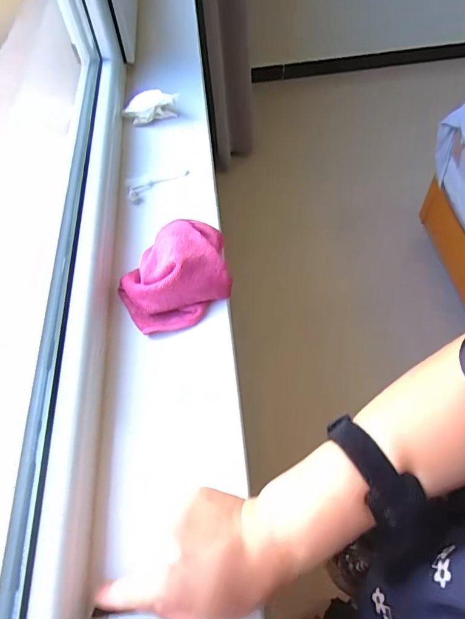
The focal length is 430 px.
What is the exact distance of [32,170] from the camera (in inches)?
33.27

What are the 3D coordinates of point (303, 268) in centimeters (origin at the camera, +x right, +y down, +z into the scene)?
(38.3, -22.2, 231.4)

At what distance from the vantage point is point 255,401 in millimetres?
2646

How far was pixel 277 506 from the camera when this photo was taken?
0.289m

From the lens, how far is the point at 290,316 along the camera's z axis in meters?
2.492

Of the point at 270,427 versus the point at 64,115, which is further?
the point at 270,427

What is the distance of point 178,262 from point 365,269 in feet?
6.407

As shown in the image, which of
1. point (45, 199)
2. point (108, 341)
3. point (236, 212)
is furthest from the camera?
point (236, 212)

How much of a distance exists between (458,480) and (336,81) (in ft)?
9.062

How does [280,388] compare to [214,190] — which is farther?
[280,388]

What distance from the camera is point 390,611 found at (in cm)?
31.2

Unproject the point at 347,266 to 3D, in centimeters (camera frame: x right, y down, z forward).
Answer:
(59.8, -22.6, 222.3)

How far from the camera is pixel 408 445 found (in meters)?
0.274

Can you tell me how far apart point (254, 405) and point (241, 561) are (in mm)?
2420

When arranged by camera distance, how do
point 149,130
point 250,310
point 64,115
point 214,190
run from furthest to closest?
point 250,310
point 64,115
point 149,130
point 214,190

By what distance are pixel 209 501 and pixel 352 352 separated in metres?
2.337

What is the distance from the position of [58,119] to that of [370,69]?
2.312 m

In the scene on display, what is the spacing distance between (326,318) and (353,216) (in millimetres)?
643

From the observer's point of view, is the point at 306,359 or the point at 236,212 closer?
the point at 236,212

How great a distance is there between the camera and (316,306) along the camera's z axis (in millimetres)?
2442

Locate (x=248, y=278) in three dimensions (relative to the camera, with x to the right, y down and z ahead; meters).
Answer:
(0.089, -0.169, 2.365)

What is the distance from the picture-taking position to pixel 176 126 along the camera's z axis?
63.1 centimetres

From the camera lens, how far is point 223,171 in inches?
82.36
